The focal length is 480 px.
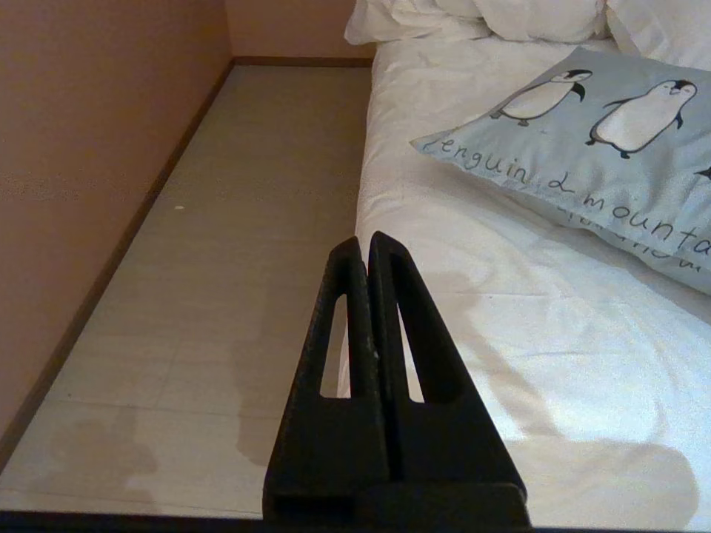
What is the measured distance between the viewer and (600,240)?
603 millimetres

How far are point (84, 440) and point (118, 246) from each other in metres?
0.570

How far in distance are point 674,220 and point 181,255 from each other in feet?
4.010

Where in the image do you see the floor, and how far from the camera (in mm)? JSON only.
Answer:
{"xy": [234, 245], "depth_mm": 1428}

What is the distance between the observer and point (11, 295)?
947 mm

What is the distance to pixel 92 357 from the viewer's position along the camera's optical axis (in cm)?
114.6

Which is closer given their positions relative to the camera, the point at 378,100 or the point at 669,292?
the point at 669,292

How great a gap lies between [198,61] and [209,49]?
6.21 inches

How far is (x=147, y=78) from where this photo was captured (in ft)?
4.797

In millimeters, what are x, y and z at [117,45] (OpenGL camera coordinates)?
(-654, 608, -1290)

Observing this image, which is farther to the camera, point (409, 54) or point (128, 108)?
point (128, 108)

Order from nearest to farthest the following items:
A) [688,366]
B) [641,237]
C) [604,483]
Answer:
[604,483], [688,366], [641,237]

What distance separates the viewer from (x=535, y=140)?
1.897 ft

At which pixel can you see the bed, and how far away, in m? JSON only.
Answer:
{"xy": [552, 356], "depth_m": 0.484}

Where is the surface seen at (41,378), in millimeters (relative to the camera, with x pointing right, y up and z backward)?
(-715, -255, -1046)

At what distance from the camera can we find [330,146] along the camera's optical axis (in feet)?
5.917

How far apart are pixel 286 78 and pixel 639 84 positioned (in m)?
1.843

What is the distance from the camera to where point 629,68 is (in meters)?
0.607

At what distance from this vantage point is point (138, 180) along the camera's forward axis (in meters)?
1.455
